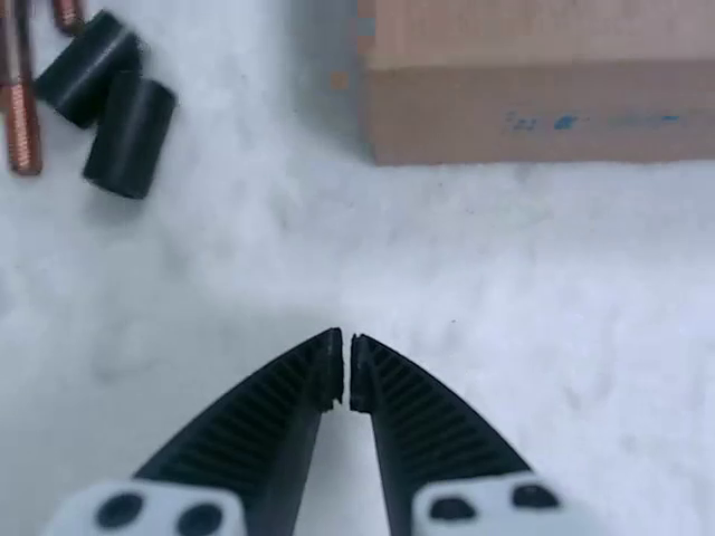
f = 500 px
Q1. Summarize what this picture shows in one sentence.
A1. An open-looking pair of black gripper fingers points over a whitish surface that holds a brown cardboard box, two black cylinders and some copper-coloured rods.

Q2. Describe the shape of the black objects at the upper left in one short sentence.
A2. They are short cylinders.

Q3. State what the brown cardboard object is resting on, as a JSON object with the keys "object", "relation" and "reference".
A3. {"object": "brown cardboard object", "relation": "on", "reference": "white surface"}

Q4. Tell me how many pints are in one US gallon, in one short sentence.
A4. One US gallon is 8 US pints.

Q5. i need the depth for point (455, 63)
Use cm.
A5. 11.3 cm.

